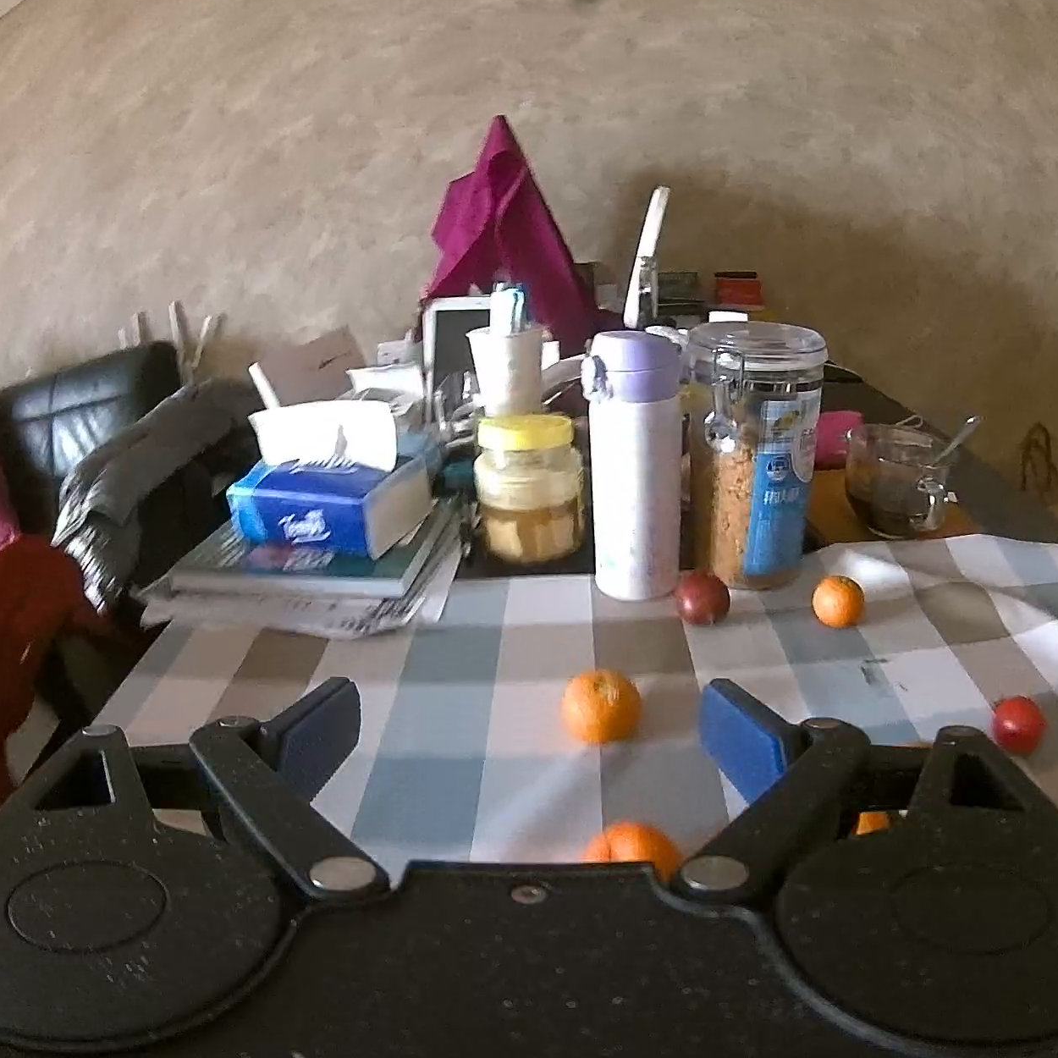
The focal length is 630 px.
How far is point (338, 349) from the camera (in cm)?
131.9
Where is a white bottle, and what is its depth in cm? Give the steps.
Position in the image: (636, 462)
Opposite edges: (590, 466), (681, 465)
Apparent size = √((681 - 590)² + (466 - 465)²) = 91 px
Actual size ≈ 6.3 cm
Distance = focal length · actual size / apparent size = 630 · 6.3 / 91 = 43.6 cm
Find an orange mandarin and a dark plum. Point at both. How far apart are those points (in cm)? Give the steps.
Orange mandarin: at (602, 705), depth ≈ 33.0 cm
Dark plum: at (701, 596), depth ≈ 42.0 cm
Offset across the image ≈ 9.2 cm
Depth offset = 42.0 - 33.0 = 9.0 cm
Total distance = √(offset across the image² + depth offset²) = √(9.2² + 9.0²) = 12.9 cm
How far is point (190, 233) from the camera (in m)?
1.398
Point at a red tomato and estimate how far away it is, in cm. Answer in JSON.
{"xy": [1020, 723], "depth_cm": 27.2}
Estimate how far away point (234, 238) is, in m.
1.408
